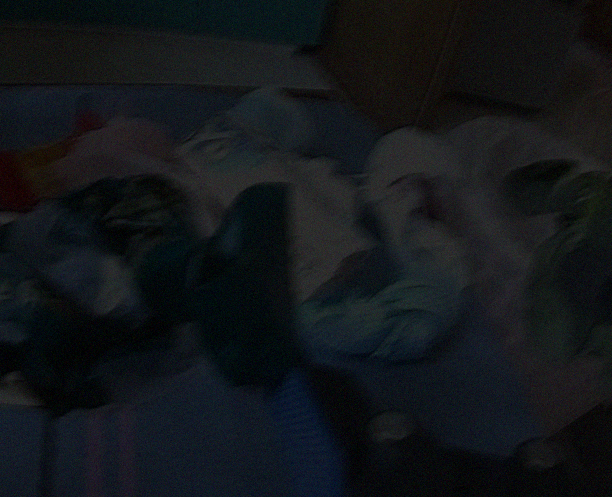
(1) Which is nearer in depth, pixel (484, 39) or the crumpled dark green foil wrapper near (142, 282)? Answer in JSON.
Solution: {"value": "crumpled dark green foil wrapper near (142, 282)"}
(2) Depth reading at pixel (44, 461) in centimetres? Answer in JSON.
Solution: {"value_cm": 19.7}
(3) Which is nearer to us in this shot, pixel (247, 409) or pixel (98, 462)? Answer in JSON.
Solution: {"value": "pixel (98, 462)"}
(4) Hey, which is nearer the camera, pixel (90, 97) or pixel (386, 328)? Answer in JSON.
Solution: {"value": "pixel (386, 328)"}
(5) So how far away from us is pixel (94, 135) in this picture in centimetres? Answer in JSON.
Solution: {"value_cm": 28.3}
